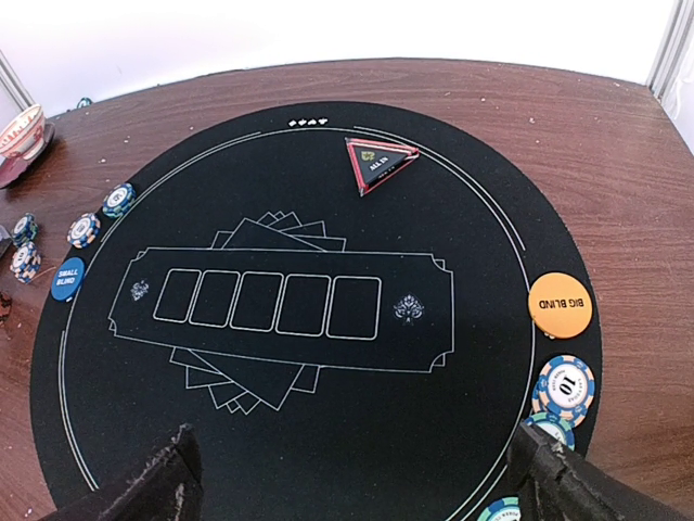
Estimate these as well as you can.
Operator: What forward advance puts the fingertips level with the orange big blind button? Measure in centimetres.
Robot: 12.9
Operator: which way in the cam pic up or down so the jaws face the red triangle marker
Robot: up
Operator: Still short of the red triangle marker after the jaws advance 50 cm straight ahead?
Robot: No.
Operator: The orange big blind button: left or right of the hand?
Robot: right
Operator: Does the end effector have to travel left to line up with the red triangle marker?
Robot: No.
